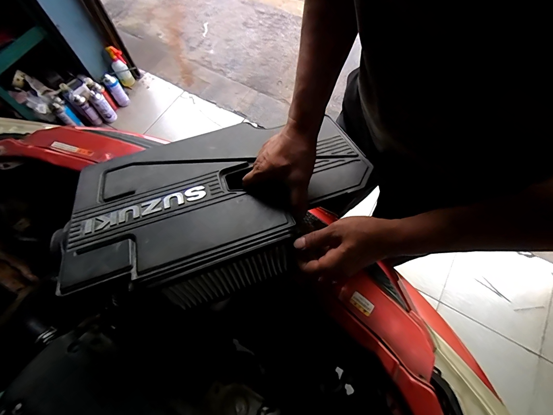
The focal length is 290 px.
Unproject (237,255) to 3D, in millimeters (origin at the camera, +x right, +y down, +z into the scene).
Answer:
(-53, 64, 397)

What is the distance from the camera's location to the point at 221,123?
159.5 centimetres

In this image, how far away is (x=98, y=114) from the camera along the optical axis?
1495 mm

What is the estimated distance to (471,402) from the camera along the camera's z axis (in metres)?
0.463

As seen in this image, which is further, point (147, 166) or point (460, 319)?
point (460, 319)

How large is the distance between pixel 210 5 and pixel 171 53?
0.525 metres

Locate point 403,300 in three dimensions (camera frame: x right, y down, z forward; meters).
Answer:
(0.237, 0.174, 0.552)

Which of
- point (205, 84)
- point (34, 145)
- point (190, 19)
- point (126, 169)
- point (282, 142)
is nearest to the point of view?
point (282, 142)

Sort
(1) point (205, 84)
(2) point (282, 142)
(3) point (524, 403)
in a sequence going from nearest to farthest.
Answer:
(2) point (282, 142)
(3) point (524, 403)
(1) point (205, 84)

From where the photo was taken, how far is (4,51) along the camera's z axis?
1247mm

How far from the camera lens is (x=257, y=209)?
0.433m

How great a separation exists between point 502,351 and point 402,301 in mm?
929

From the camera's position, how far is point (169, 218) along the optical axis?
1.436 ft

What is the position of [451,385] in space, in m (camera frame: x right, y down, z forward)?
(0.288, 0.292, 0.484)

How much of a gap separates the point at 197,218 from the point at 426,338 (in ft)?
1.445

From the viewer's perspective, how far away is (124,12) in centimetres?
202.4

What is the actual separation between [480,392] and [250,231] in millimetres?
465

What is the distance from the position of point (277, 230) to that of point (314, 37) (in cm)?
24.9

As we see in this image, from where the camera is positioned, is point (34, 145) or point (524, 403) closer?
point (34, 145)

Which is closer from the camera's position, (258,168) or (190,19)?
(258,168)

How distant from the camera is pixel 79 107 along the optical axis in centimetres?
144.0

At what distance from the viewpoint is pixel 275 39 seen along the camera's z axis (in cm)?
182.6

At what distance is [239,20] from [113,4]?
37.61 inches
